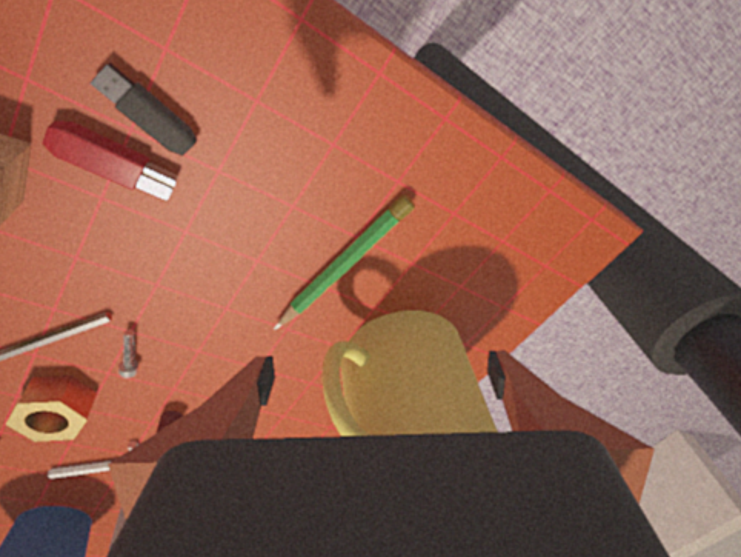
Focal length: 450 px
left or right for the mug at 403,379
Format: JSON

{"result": "right"}

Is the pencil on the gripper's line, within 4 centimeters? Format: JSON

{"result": true}

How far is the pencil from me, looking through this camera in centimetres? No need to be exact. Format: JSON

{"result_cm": 26}

